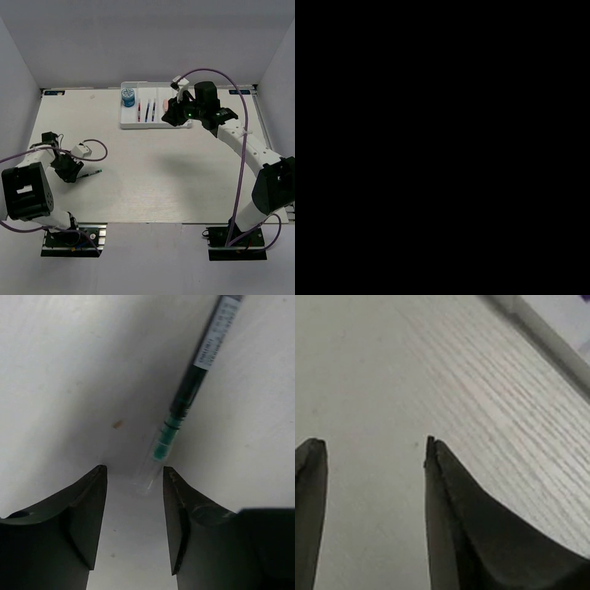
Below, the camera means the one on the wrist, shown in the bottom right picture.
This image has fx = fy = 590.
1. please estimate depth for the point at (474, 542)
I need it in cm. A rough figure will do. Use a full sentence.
The point at (474, 542) sits 8 centimeters from the camera.
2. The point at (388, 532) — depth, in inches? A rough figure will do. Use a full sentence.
Along the camera's viewing axis, the point at (388, 532) is 14 inches out.
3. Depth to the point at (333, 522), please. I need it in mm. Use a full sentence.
The point at (333, 522) sits 368 millimeters from the camera.
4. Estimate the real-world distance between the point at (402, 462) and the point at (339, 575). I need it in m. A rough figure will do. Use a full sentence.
distance from the point at (402, 462) to the point at (339, 575) is roughly 0.08 meters
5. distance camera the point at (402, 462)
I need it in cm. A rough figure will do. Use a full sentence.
The z-distance from the camera to the point at (402, 462) is 37 centimeters.
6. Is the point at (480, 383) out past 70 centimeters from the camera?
No.
